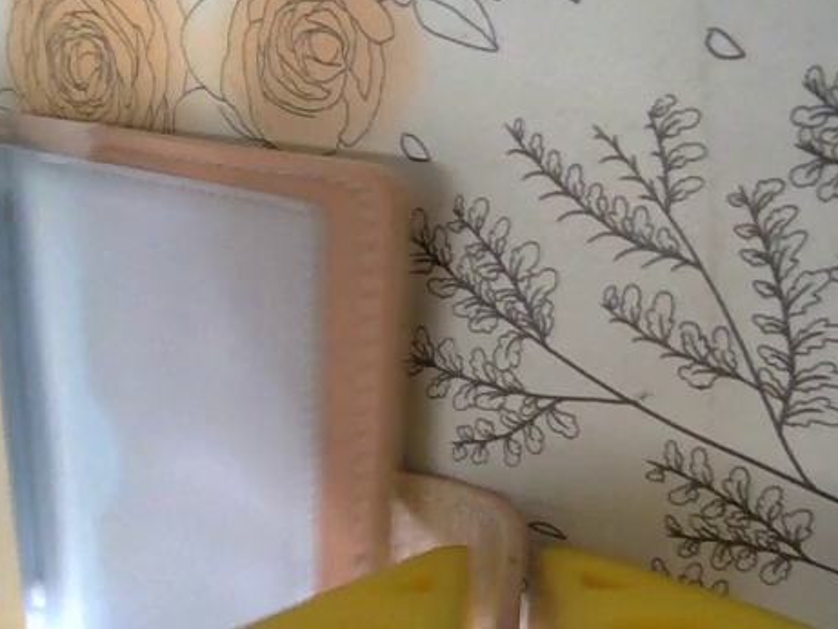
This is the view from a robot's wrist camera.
**Does the card holder near (186,382) lie on the left-hand or right-hand side of the gripper?**
left

**Give the along-axis distance from the fingertip plane to the card holder near (186,382). A rough figure will do.**
2 cm

**Homework: in the wrist camera image, how far above or below the gripper axis is the card holder near (186,382)? A rough figure will do.**
2 cm up

